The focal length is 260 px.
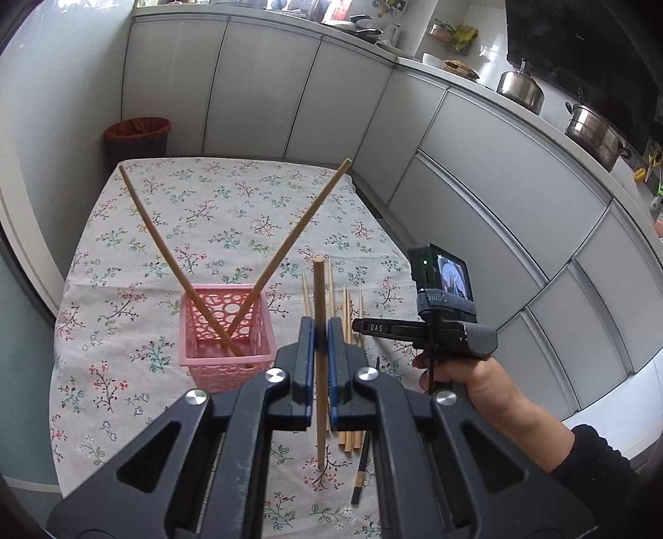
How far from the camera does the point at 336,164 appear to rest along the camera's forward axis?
1.33 metres

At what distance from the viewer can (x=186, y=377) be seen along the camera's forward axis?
0.746 ft

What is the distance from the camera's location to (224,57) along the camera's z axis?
0.70 metres

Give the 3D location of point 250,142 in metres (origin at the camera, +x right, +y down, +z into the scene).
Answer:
(-0.319, -0.544, 1.044)

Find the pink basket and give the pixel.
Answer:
[226,344]

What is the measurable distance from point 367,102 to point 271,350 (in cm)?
126.7

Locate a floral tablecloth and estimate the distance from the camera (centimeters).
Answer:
(207,216), 40.5 centimeters

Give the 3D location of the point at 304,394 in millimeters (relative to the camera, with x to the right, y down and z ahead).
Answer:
(-5, 42, 73)

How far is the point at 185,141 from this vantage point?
0.91 meters

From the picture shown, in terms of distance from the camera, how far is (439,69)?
2.353 feet

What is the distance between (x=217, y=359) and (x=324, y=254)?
0.29 metres

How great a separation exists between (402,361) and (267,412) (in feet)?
1.01

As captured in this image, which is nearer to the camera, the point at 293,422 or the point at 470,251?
the point at 293,422

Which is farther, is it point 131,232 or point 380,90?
point 380,90

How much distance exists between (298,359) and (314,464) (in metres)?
0.21

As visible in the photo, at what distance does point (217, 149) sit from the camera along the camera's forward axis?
1.00 metres

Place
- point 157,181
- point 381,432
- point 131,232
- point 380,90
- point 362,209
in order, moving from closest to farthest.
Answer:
point 381,432
point 131,232
point 157,181
point 362,209
point 380,90

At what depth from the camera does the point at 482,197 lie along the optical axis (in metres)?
0.71

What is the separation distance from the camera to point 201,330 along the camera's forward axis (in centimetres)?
24.6

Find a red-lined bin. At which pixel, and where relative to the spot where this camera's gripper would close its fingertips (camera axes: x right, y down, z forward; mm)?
(139,137), offset (-565, -422, 446)

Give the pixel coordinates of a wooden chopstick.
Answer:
(319, 290)
